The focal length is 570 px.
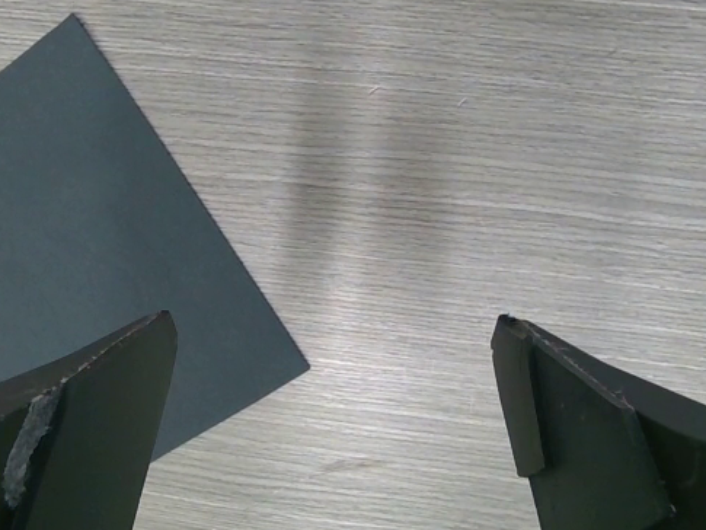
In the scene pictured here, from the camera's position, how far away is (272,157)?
26.3 centimetres

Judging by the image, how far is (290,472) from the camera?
0.954 ft

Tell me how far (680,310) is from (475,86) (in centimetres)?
13.9

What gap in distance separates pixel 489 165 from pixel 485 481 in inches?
6.10

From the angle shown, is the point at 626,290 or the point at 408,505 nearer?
the point at 626,290

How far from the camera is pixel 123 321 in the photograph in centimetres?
28.3

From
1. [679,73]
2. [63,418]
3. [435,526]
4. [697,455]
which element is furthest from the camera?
[435,526]

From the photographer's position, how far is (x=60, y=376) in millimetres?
98

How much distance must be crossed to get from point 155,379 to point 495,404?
7.39 inches

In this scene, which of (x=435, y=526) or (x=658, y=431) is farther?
(x=435, y=526)

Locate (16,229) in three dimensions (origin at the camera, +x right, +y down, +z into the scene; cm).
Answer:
(-16.7, -1.8, 27.8)

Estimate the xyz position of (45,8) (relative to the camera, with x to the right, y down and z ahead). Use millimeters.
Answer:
(-142, -119, 259)

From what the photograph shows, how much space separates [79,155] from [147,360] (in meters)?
0.179

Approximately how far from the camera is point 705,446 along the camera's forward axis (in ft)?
0.225

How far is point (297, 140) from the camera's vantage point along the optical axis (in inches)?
10.28

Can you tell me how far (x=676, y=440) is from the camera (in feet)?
0.242

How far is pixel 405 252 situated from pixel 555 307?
0.074 metres

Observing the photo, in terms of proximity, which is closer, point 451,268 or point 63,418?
point 63,418

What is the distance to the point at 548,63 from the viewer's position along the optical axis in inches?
9.74

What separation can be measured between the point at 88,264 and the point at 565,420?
0.243 metres

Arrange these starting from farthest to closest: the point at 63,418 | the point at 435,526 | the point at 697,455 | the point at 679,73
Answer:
the point at 435,526 > the point at 679,73 > the point at 63,418 > the point at 697,455

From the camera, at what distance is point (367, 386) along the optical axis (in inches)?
11.01

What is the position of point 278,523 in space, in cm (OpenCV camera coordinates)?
(-3.9, 13.5, 29.6)
